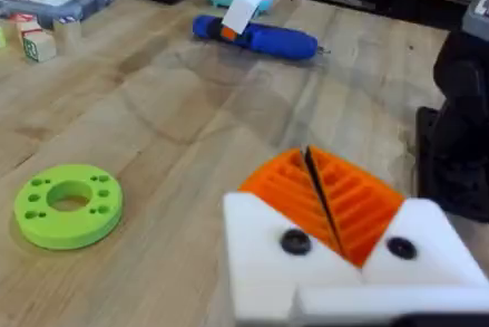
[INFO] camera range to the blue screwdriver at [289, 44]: 63 centimetres
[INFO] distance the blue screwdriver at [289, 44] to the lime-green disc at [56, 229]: 46 centimetres
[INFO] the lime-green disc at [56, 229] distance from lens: 32 centimetres
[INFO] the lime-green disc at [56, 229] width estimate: 9 centimetres
